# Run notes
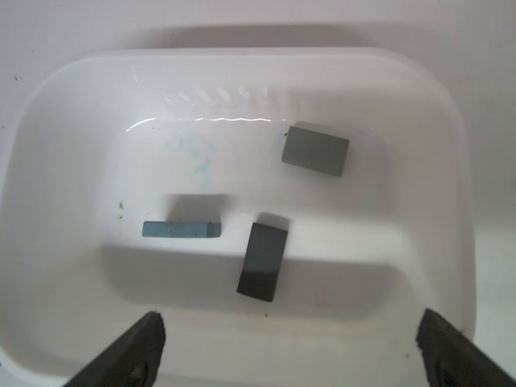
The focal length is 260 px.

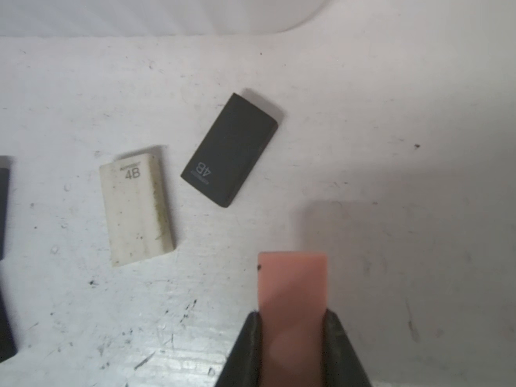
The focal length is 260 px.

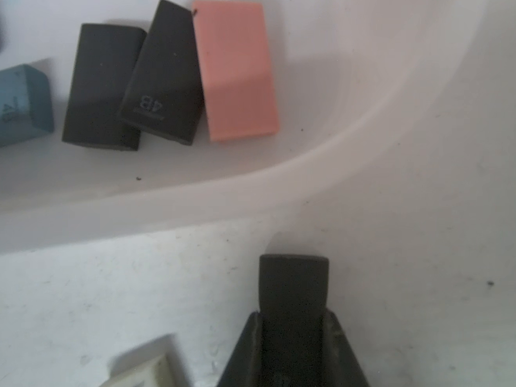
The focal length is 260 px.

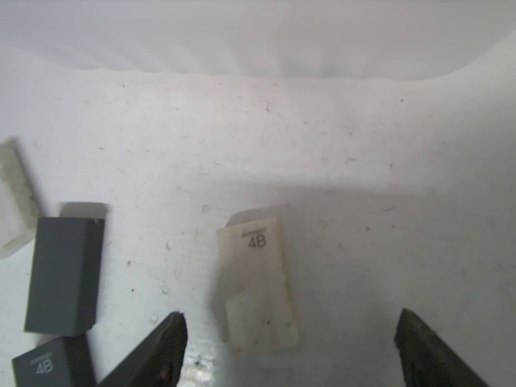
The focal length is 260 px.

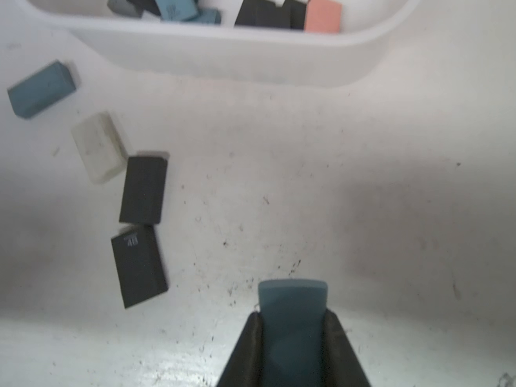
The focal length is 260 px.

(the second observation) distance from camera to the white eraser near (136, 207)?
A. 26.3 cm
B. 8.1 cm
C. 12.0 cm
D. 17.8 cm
C
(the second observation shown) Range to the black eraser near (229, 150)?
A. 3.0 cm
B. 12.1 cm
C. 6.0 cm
B
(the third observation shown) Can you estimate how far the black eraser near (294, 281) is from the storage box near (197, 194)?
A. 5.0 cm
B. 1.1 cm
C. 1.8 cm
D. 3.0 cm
A
